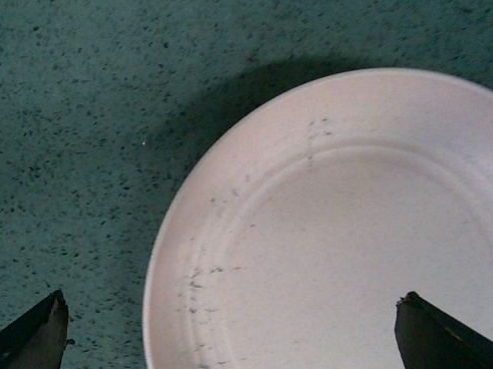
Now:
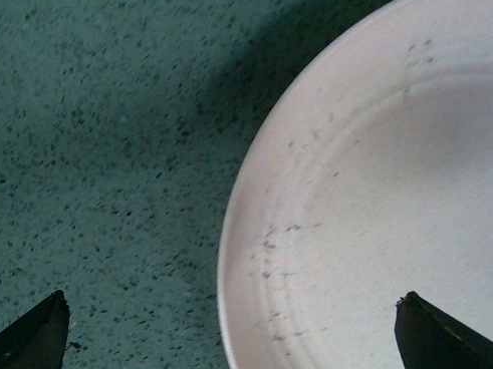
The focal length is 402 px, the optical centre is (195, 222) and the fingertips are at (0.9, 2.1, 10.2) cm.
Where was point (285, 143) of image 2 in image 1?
[208, 199]
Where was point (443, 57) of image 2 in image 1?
[338, 132]
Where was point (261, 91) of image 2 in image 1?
[191, 154]
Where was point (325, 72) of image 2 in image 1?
[240, 141]
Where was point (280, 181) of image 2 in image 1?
[204, 231]
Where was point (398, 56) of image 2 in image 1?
[301, 130]
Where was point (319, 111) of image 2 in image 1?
[237, 173]
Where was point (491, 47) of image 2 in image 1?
[376, 125]
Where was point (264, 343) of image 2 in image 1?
out of view
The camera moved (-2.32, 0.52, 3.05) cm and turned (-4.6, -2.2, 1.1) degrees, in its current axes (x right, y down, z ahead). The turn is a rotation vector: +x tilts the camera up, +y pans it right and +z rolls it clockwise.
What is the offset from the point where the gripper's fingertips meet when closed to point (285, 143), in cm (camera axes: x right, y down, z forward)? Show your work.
Match in image 1: (208, 199)
Lens distortion: small
Corrected for the turn = (208, 199) rotated by (4.6, 2.2, -1.1) degrees = (223, 166)
Disparity in x = 223 − 285 = -62 px
Pixels from centre = 223 − 195 = 28 px
Depth = (focal length × move right − pixels from centre × move ahead) ÷ disparity = (402 × (-2.32) − 28 × 3.05) ÷ (-62) = (-932.64 − 85.4) ÷ (-62) = -1018.04 ÷ (-62) = 16.4 cm
Right of the camera = (x − centre x) × depth ÷ focal length = (285 − 195) × 16.4 ÷ 402 = 3.7 cm
Down from the camera = (y − centre y) × depth ÷ focal length = (143 − 222) × 16.4 ÷ 402 = -3.2 cm
Offset = (right, down, depth) − fingertips = (3.7, -3.2, 16.4) − (0.9, 2.1, 10.2) = (2.8, -5.3, 6.2) cm
Would the fingertips close on that exact spot? no
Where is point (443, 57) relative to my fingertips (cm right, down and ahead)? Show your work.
Match in image 1: (338, 132)
Lens distortion: small
Corrected for the turn = (338, 132) rotated by (4.6, 2.2, -1.1) degrees = (357, 93)
Disparity in x = 357 − 443 = -86 px
Pixels from centre = 357 − 195 = 162 px
Depth = (focal length × move right − pixels from centre × move ahead) ÷ disparity = (402 × (-2.32) − 162 × 3.05) ÷ (-86) = (-932.64 − 494.1) ÷ (-86) = -1426.74 ÷ (-86) = 16.6 cm
Right of the camera ≈ 10.4 cm
Down from the camera ≈ -6.9 cm
Offset = (right, down, depth) − fingertips = (10.4, -6.9, 16.6) − (0.9, 2.1, 10.2) = (9.5, -9.0, 6.4) cm
Would the fingertips close on that exact spot? no
